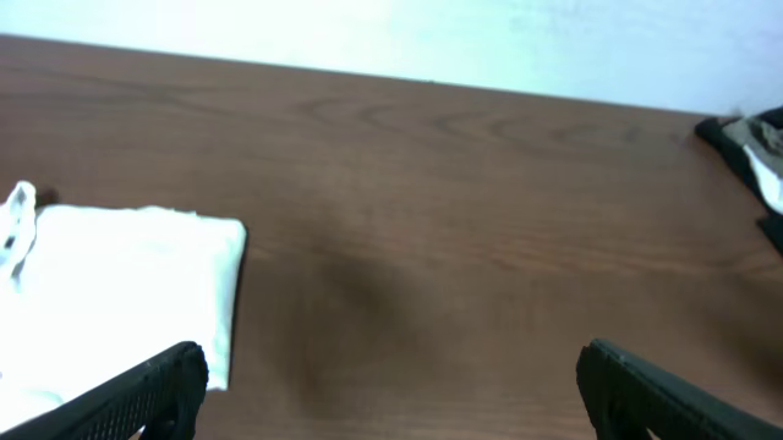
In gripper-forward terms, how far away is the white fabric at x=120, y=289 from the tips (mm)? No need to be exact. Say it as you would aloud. Two hundred twelve millimetres.
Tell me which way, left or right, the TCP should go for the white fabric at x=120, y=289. Left.
